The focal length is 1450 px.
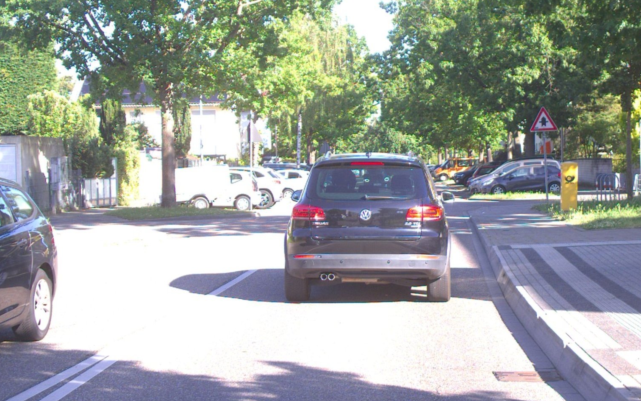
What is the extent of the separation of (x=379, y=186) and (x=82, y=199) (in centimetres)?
3488

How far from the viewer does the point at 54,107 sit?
6248 centimetres

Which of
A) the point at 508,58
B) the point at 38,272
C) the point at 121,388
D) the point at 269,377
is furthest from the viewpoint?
the point at 508,58

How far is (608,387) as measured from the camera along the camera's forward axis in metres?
9.48

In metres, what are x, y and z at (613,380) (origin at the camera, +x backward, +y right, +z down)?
(-9.55, 1.93, 1.17)

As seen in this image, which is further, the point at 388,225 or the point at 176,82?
the point at 176,82

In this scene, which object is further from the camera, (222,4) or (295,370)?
(222,4)

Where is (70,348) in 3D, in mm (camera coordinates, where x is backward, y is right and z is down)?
(-12208, -2096, 1232)

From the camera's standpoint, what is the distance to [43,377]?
1062cm

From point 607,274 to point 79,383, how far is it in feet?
29.1

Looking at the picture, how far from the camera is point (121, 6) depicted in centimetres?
4015

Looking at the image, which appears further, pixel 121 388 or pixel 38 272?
pixel 38 272

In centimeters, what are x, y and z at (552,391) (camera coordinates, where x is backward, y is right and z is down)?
(-1023, 164, 134)

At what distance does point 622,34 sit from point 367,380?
20.5 metres

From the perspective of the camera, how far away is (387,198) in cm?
1506

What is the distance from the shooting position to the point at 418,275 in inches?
594

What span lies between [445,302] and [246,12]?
1370 inches

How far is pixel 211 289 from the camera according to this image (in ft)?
58.4

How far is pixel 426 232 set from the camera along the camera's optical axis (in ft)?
49.5

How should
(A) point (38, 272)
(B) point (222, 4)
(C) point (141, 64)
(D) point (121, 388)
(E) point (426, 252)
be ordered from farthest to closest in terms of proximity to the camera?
(B) point (222, 4)
(C) point (141, 64)
(E) point (426, 252)
(A) point (38, 272)
(D) point (121, 388)

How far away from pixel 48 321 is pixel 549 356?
432cm

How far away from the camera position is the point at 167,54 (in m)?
43.6

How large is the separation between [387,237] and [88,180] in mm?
36527
